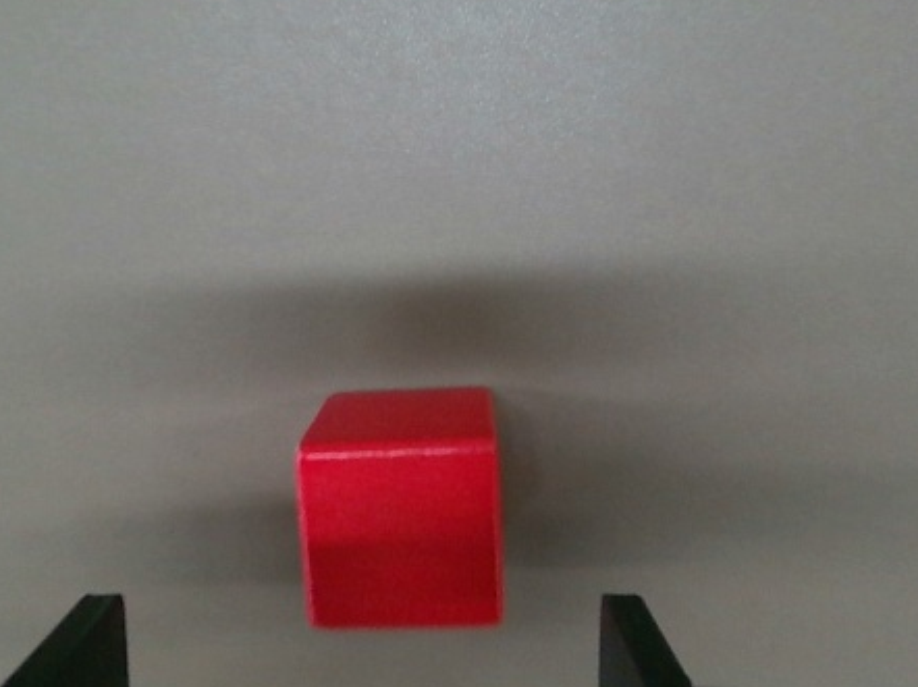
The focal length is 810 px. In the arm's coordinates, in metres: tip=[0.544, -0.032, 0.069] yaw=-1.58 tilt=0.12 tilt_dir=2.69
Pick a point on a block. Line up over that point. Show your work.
Block: at (399, 511)
Going straight down, the gripper lands at: (380, 536)
Gap right in the image ≈ 0.005 m
Gap up in the image ≈ 0.006 m
Image right, in the arm's axes = (cos(yaw), sin(yaw)) = (cos(-1.58), sin(-1.58)) = (-0.009, -1.000)
Image up, in the arm's axes = (-sin(yaw), cos(yaw)) = (1.000, -0.009)
Move = gap right · image right + gap up · image up = 0.005 · (-0.009, -1.000) + 0.006 · (1.000, -0.009) = (0.006, -0.005) m
Goal = tip + move = (0.544, -0.032) + (0.006, -0.005) = (0.550, -0.037) m
Distance to move = √(0.006² + (-0.005)²) = 0.008 m
Already lined up (within 0.02 m)? 0.008 < 0.02, so yes
